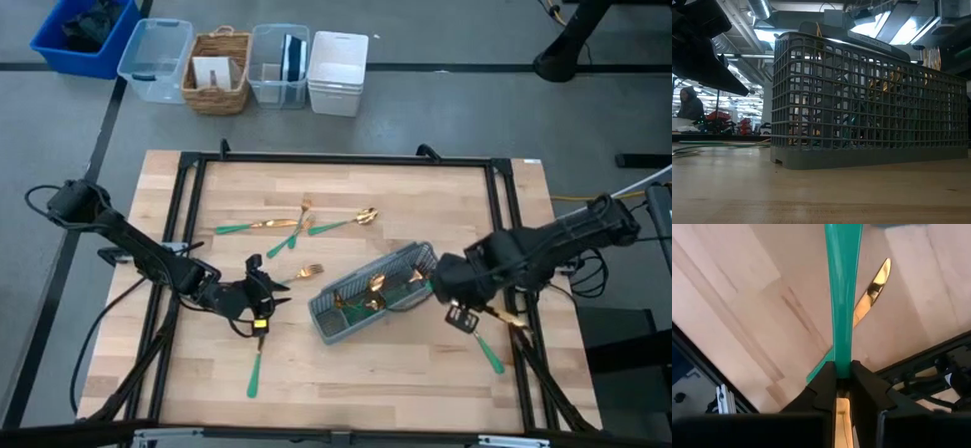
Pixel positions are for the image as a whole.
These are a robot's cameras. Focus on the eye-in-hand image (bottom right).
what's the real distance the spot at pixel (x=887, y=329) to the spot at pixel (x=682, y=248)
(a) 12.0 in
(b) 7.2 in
a
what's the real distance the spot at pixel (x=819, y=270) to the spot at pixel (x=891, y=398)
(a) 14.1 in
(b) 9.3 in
b
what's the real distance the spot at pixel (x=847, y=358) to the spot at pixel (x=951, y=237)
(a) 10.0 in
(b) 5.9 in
a
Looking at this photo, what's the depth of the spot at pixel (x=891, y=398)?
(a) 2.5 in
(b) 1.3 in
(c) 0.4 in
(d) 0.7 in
a
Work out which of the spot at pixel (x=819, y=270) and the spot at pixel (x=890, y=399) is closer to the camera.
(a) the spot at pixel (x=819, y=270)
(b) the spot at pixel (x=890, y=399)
b
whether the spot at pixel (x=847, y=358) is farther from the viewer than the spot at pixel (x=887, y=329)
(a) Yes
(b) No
b
